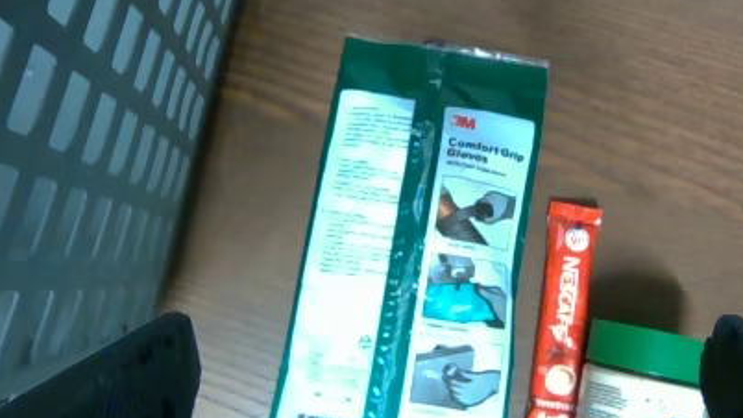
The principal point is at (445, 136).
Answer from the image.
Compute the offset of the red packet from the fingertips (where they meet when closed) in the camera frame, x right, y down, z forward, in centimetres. (8.3, 2.1, 28.7)
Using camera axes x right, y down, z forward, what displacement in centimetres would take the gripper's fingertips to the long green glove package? (-2.8, 10.7, 24.7)
